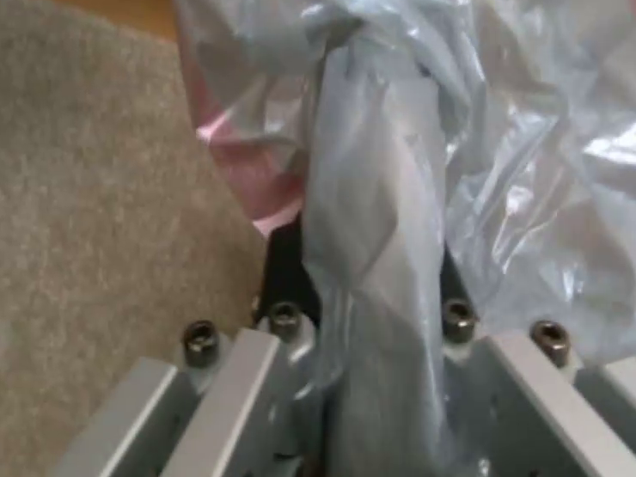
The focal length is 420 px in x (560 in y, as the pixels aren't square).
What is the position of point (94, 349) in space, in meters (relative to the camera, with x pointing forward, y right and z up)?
(0.319, -0.169, -0.063)

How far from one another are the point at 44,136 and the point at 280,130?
1.004 ft

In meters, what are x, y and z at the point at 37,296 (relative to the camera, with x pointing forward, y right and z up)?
(0.311, -0.210, -0.032)

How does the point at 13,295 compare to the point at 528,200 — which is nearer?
the point at 528,200

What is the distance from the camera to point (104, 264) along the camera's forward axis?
33.6 cm

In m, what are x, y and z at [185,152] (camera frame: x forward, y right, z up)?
(0.388, -0.123, 0.060)

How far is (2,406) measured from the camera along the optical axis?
0.287 m

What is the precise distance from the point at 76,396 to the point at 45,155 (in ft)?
0.488

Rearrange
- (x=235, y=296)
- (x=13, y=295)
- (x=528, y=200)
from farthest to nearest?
(x=235, y=296) → (x=13, y=295) → (x=528, y=200)

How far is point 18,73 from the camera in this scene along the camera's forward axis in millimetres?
344

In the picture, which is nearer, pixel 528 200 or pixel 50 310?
pixel 528 200

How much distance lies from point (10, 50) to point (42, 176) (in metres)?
0.092

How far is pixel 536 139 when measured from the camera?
0.450 feet

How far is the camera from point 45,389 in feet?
0.983

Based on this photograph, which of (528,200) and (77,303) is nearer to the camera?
(528,200)

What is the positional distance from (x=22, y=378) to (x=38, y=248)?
7.3cm

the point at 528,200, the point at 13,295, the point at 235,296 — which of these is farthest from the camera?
the point at 235,296

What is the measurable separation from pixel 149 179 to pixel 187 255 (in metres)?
0.062

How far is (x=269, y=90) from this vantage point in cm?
12.6

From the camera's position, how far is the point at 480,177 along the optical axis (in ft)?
0.441

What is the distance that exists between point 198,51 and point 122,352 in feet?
0.844

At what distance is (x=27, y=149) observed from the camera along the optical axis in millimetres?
334

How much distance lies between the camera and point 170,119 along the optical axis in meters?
0.389
